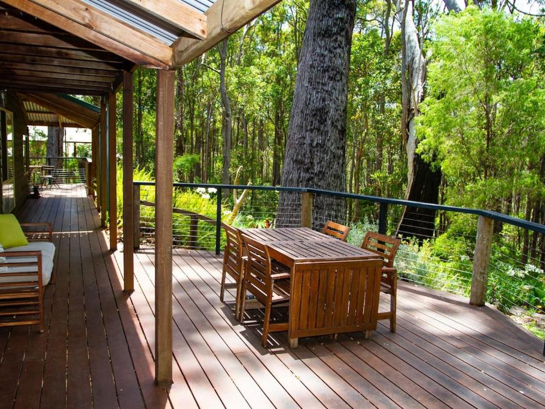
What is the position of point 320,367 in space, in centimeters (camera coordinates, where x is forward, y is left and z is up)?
(300, -32, -109)

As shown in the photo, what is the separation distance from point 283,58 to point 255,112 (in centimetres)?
268

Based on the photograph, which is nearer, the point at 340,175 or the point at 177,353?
the point at 177,353

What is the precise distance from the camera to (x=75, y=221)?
28.6 ft

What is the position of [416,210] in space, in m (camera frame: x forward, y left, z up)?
(12.57, -3.99, -0.17)

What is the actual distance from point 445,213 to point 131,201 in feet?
45.7

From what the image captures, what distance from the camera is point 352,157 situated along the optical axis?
21.5 m

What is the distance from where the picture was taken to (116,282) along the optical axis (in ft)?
15.7

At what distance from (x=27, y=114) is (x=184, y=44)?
46.3 ft

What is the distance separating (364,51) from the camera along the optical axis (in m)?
18.4

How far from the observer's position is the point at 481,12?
9.91m

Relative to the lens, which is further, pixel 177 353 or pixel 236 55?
pixel 236 55

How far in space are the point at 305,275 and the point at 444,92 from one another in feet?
31.0

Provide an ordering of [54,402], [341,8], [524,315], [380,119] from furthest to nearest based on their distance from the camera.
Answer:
[380,119]
[524,315]
[341,8]
[54,402]

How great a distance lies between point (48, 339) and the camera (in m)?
3.29

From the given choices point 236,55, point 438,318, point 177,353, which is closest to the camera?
point 177,353

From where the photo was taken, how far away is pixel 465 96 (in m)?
10.4

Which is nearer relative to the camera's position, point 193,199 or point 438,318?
point 438,318

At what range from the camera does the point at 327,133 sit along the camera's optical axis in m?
6.66

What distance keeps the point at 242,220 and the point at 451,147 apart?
5.29 metres

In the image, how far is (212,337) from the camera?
3.40 meters

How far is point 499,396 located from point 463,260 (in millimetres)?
7567

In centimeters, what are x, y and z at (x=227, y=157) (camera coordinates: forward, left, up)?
(1792, 183, 188)
